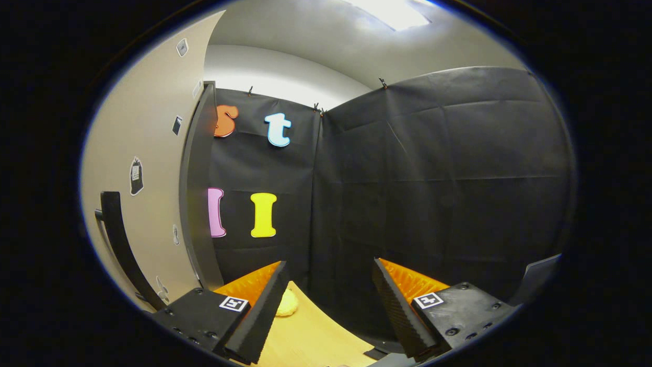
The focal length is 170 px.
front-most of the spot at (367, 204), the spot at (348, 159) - the spot at (367, 204)
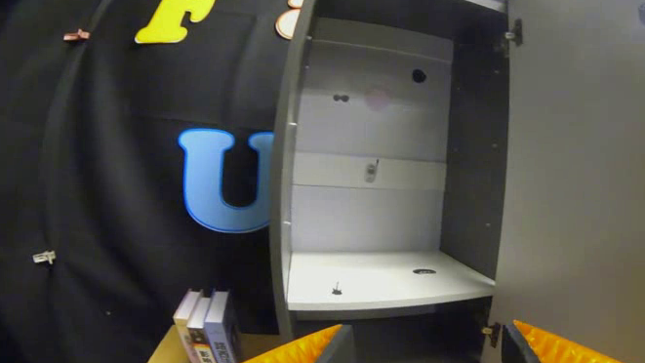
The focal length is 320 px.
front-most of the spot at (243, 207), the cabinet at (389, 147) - the cabinet at (389, 147)
